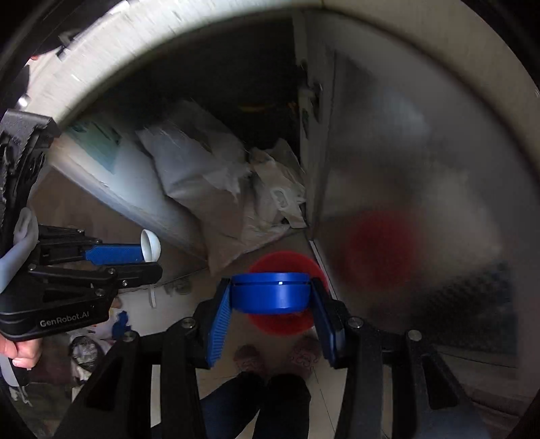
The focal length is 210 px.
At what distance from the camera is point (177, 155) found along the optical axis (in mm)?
345

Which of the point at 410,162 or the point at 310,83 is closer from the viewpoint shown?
the point at 410,162

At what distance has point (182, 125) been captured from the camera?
33.5 cm

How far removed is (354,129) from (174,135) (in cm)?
32.1

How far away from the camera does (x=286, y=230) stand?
637 mm

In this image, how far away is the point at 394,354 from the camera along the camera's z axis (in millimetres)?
61

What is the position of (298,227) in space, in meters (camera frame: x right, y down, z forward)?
(0.078, -0.009, 0.600)

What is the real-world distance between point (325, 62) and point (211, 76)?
28.0cm

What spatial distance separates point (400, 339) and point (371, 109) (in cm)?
14.4

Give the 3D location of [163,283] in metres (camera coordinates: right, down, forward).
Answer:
(-0.451, 0.220, 0.744)

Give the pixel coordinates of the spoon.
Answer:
(150, 245)

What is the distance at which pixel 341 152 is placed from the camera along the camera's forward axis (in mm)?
207

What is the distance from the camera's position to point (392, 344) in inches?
2.55

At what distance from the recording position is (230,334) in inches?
25.47

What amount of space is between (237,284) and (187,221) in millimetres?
499

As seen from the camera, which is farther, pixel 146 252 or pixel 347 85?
pixel 146 252

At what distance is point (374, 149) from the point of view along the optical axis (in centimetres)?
14.2

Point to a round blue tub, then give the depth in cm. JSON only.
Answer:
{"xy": [270, 292], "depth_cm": 9.6}

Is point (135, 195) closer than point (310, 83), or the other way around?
point (310, 83)
